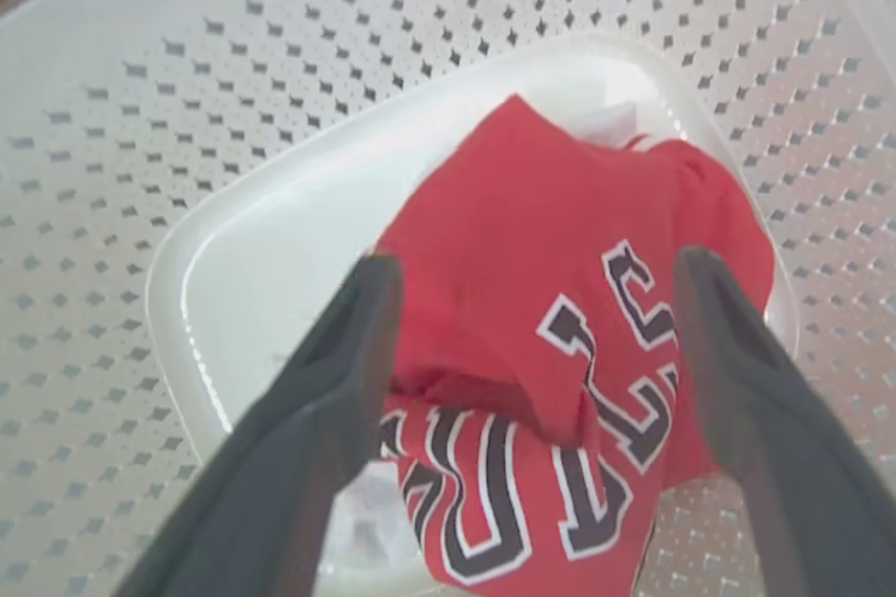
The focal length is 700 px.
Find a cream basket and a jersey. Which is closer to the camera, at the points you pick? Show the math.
Cream basket: at (74, 181), depth ≈ 22.9 cm
Jersey: at (538, 431), depth ≈ 19.0 cm
Compare the depths: 19.0 < 22.9
Closer: jersey
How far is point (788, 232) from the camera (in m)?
0.278
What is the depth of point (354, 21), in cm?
23.3
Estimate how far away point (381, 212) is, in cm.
30.4
